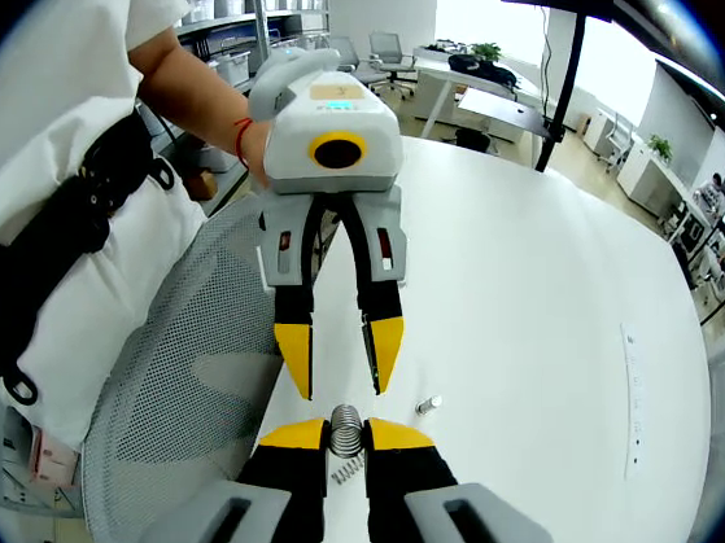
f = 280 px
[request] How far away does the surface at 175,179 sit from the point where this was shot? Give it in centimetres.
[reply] 22.3 centimetres
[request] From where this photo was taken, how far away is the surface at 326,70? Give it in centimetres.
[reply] 12.2 centimetres
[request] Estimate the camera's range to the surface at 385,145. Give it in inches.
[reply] 4.9 inches
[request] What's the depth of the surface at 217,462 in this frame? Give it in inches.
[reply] 9.0 inches
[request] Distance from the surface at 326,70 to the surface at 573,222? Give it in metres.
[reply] 0.646 metres
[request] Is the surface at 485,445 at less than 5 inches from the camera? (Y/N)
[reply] N
